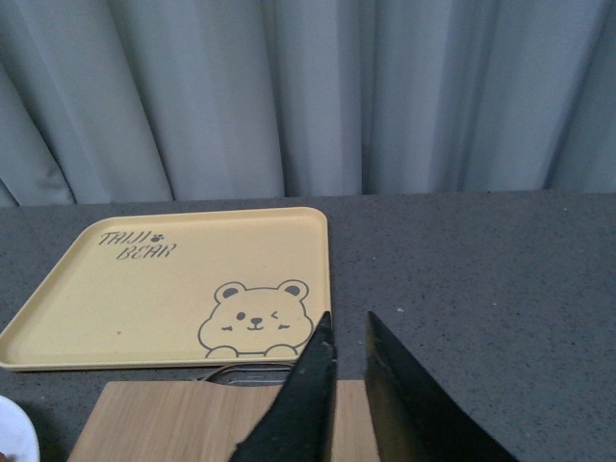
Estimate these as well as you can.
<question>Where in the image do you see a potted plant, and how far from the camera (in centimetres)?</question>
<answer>I don't see any potted plant in this image.</answer>
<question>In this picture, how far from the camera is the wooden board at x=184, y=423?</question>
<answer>26.7cm</answer>
